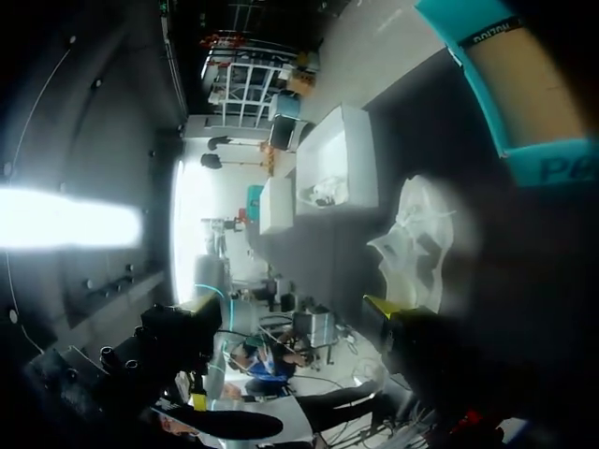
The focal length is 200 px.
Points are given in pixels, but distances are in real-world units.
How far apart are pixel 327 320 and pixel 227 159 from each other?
13.388ft

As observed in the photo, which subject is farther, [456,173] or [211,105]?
[211,105]

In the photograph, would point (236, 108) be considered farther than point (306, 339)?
Yes

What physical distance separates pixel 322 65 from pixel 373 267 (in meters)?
3.125

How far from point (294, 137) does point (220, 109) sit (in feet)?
13.035

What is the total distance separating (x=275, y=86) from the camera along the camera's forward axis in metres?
3.385

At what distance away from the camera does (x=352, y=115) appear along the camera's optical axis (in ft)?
1.525

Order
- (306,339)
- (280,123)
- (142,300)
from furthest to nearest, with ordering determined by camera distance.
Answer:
(142,300) → (306,339) → (280,123)

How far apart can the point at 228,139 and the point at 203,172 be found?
99.3 cm

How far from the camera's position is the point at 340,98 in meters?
1.927

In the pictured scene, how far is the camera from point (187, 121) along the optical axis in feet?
13.581

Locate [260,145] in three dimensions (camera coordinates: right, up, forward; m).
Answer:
(-0.812, 1.993, 4.581)

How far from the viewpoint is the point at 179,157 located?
4.073m

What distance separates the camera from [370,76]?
4.557 ft

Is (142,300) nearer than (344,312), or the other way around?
(344,312)

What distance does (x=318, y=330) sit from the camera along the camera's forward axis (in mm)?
1895

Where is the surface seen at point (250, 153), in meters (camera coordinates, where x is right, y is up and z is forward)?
(-1.051, 1.756, 4.532)

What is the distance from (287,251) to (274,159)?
3871 millimetres

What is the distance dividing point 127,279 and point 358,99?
4.687 m

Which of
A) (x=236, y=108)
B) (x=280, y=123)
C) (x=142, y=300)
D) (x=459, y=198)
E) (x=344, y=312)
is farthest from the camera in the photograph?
(x=236, y=108)

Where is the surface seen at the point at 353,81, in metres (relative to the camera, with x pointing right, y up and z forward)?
(0.648, 1.556, 1.649)

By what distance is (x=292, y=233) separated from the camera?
117.8 cm

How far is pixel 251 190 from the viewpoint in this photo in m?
1.939
